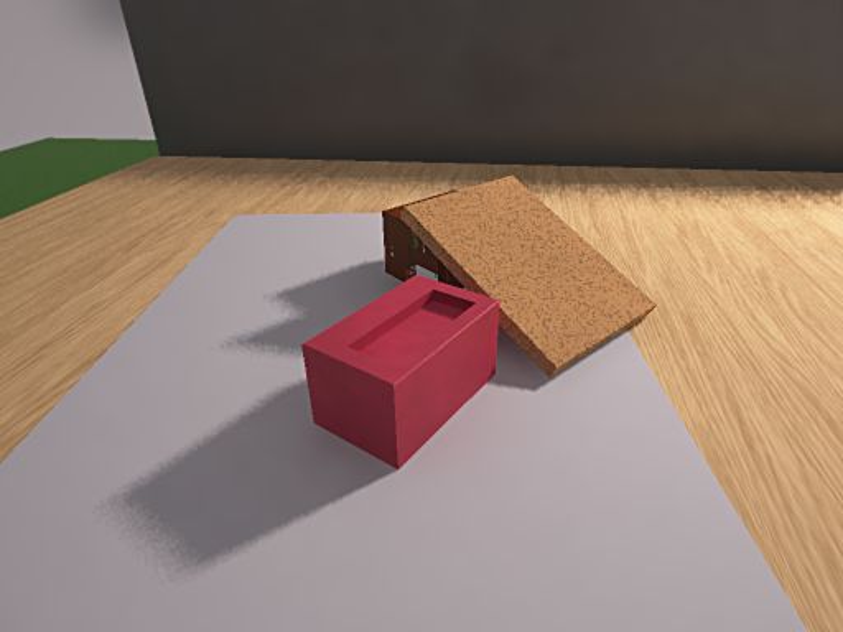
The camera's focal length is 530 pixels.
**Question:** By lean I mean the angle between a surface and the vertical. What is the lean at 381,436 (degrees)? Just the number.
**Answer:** 0

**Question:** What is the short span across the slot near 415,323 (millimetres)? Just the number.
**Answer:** 27

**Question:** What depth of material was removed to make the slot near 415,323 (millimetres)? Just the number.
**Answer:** 7

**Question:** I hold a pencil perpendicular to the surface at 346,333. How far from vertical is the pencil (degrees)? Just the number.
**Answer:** 1

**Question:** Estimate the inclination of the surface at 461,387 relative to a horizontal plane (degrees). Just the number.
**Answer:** 90

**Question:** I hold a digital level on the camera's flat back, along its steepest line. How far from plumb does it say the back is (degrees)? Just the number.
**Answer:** 30

